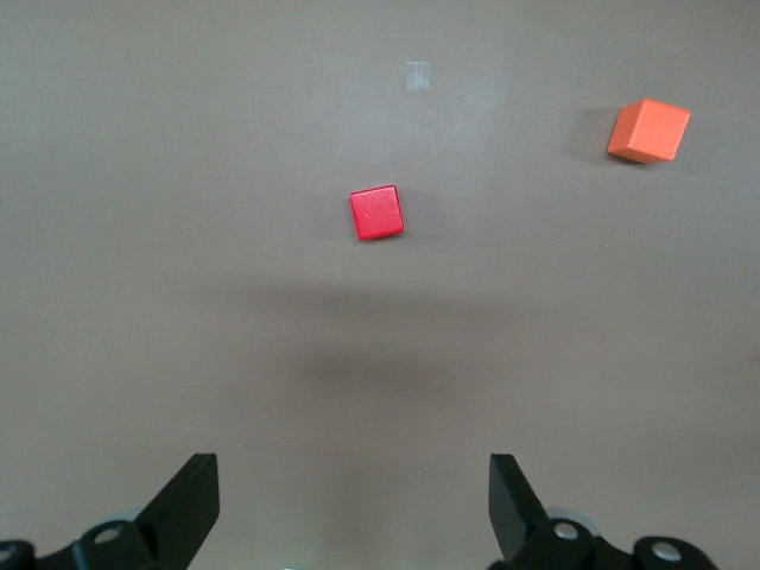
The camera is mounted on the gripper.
How much distance separates the camera from the small bright red cube near <375, 207> in centimeters?
around 47.5 cm

will need to grip the small bright red cube near <375, 207>, how wide is it
Give it in centimeters.
around 4.9 cm

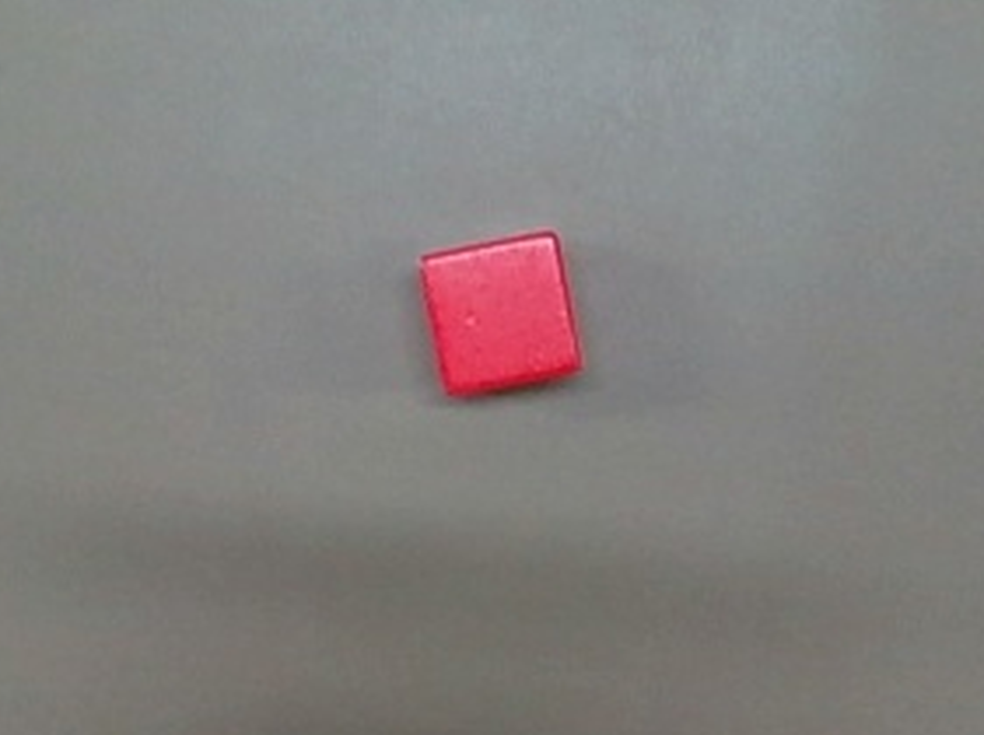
How much distance separates the camera from the small bright red cube near <499, 299> in centimeters?
around 46.9 cm

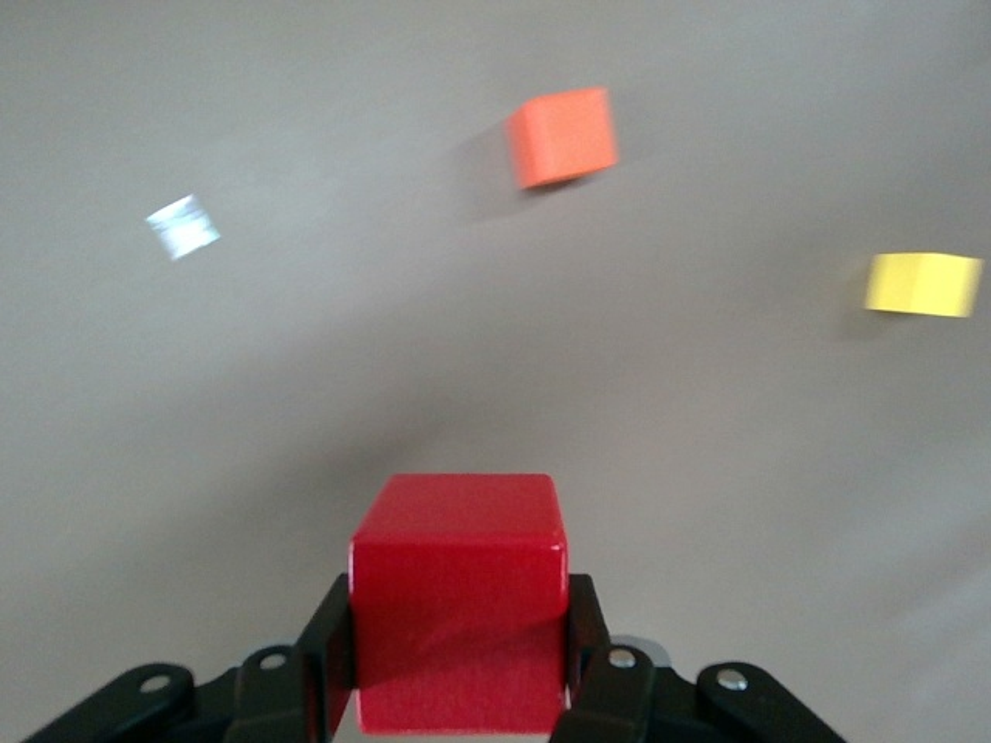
How much distance separates the camera from the red block near <459, 556> in centimeters?
around 13.3 cm

